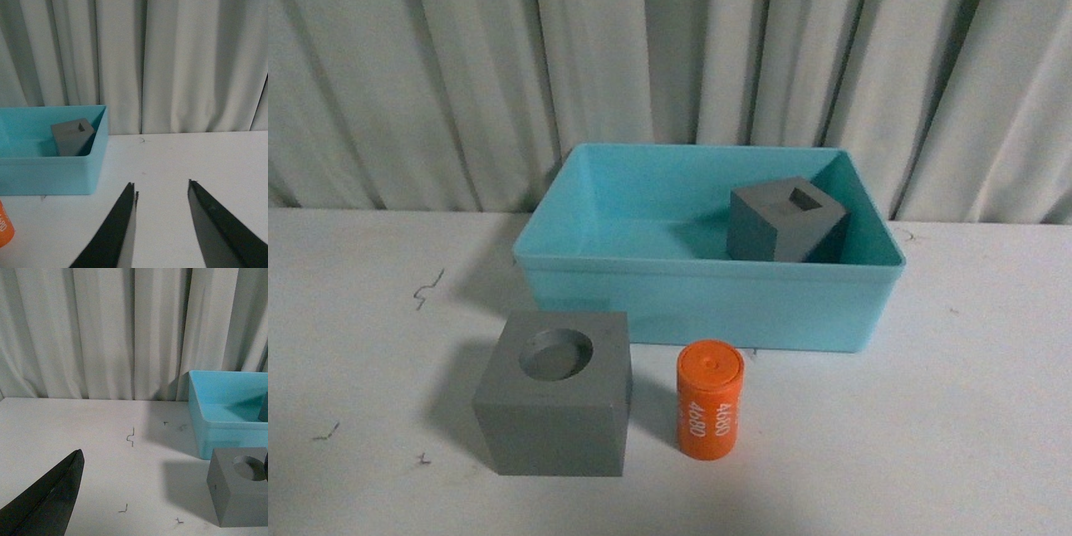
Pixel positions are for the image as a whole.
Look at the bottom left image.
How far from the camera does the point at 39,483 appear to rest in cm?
7.7

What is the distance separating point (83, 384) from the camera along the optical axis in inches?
25.42

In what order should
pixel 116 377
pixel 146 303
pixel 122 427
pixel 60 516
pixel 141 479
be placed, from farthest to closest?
pixel 116 377 > pixel 122 427 > pixel 146 303 > pixel 141 479 > pixel 60 516

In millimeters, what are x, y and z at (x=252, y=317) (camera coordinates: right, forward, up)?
(287, 520, 204)

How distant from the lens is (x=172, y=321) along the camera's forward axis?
1.702 ft

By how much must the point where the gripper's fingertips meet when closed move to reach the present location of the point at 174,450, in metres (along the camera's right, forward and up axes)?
(0.071, 0.373, -0.082)

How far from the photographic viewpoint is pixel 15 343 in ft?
1.93

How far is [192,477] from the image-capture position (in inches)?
16.21

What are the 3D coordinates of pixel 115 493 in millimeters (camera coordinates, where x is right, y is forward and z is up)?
(-32, 389, -161)

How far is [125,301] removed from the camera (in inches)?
20.03

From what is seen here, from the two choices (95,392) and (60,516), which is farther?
(95,392)

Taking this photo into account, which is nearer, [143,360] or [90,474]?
[90,474]

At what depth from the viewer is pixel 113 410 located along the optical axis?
0.61 metres

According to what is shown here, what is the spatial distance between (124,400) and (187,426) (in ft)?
0.67

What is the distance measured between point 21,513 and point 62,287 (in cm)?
53.6

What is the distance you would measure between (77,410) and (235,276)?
49.3cm

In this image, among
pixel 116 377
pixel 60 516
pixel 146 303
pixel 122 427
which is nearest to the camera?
pixel 60 516

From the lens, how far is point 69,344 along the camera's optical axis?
1.887 ft

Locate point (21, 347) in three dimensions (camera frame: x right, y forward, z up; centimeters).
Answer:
(-29.1, 59.6, 14.1)

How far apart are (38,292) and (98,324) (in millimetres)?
141

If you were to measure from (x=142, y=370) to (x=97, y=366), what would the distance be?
0.12 m

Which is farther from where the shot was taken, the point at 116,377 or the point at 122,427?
the point at 116,377

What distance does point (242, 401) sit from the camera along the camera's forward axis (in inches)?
23.96

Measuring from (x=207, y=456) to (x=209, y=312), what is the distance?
31.7 cm

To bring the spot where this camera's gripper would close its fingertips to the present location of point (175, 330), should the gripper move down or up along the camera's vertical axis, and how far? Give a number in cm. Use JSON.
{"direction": "up", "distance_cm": 19.4}

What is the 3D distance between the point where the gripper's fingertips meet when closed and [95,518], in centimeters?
30.8

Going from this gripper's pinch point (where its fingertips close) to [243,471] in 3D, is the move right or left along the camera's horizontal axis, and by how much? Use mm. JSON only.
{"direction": "right", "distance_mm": 154}
